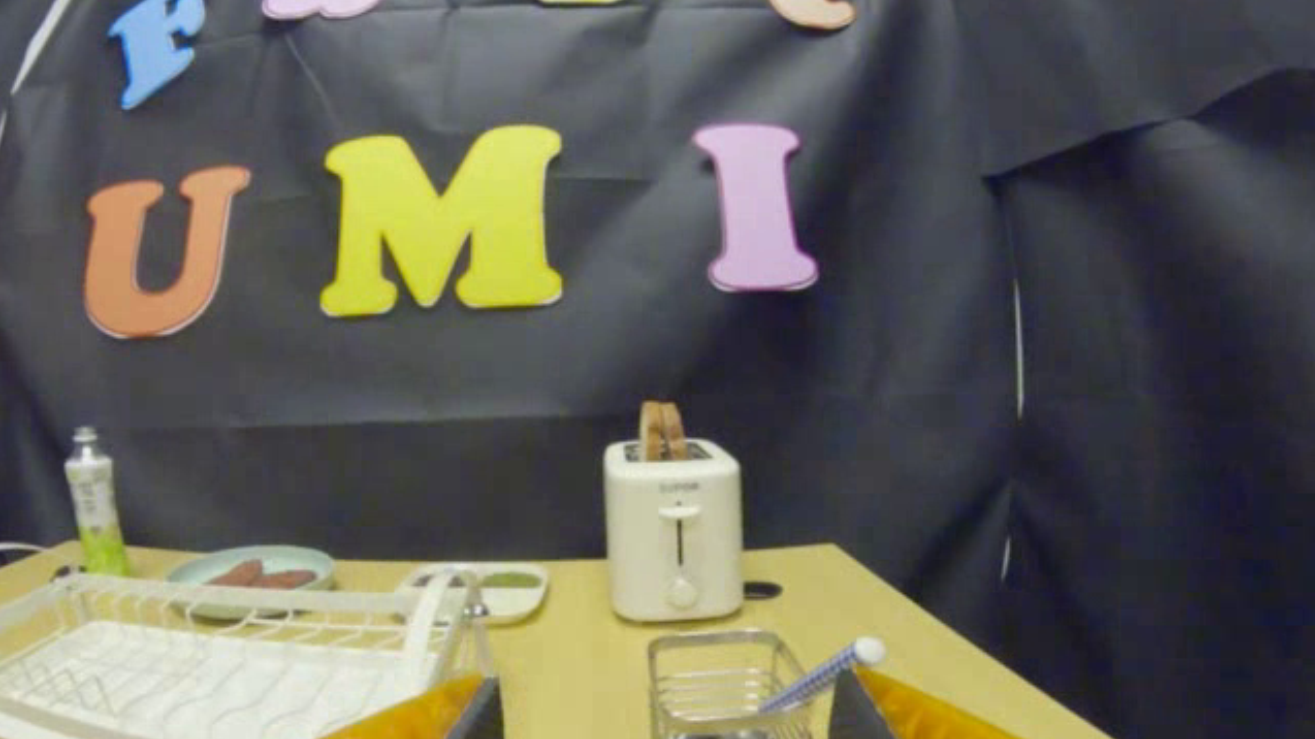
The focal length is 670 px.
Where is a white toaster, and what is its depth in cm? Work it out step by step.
Pixel: (671, 500)
Opposite edges: (608, 533), (742, 526)
Size in the image = sqrt((742 - 608)**2 + (533 - 526)**2) = 134 px
Actual size ~ 12.1 cm
Distance from the camera = focal length * actual size / size in the image = 670 * 12.1 / 134 = 60.5 cm
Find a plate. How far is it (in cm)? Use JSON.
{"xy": [517, 583], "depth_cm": 69.0}
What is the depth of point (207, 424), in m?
0.779
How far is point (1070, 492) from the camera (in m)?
0.836
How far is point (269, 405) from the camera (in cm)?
80.4
